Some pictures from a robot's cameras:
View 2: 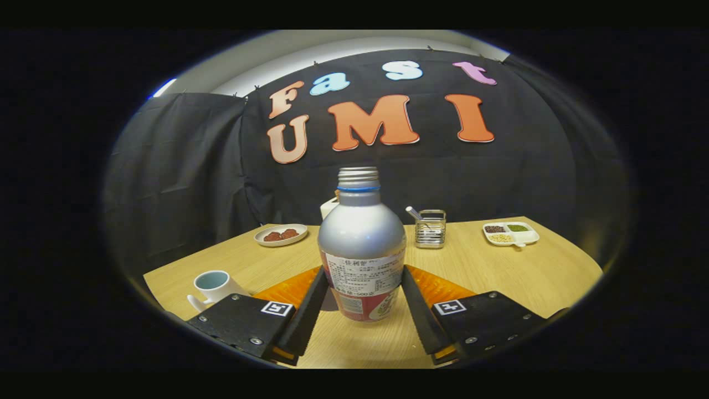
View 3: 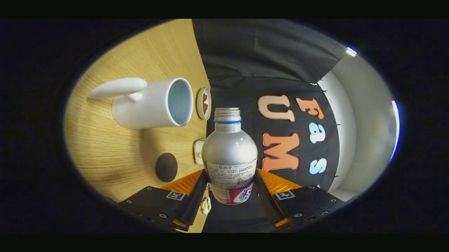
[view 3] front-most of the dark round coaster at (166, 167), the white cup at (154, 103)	white cup
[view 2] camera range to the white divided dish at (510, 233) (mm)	375
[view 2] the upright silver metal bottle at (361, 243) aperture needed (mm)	58
